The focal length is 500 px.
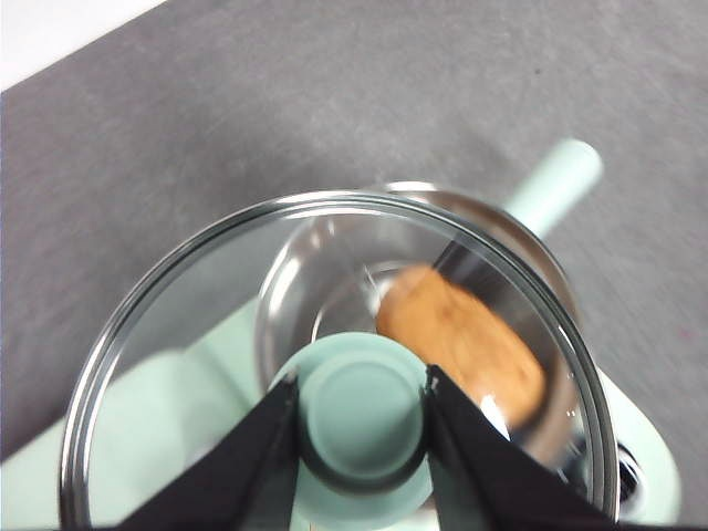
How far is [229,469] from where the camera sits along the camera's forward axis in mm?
80

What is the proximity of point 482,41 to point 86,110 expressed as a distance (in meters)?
0.37

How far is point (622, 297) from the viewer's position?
394 millimetres

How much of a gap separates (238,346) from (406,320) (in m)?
0.15

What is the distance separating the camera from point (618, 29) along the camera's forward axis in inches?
19.33

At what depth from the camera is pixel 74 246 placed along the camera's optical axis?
0.40 meters

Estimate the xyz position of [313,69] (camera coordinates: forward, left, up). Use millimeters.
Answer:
(463, 45, 181)

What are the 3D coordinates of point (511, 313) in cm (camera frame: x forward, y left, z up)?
(16.7, -5.0, -1.6)

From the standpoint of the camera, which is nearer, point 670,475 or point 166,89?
point 670,475

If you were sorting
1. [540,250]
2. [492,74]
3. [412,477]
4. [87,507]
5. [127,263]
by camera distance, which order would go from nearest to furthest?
1. [412,477]
2. [87,507]
3. [540,250]
4. [127,263]
5. [492,74]

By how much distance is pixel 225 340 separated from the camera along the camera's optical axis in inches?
12.18

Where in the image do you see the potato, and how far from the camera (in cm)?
(462,345), 17.6 cm

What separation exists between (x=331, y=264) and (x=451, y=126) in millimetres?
303

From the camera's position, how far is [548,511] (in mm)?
68

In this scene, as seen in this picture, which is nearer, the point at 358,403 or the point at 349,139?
the point at 358,403

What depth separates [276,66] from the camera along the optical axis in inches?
18.24

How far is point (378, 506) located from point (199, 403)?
0.617ft

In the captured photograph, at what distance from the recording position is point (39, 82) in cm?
45.1
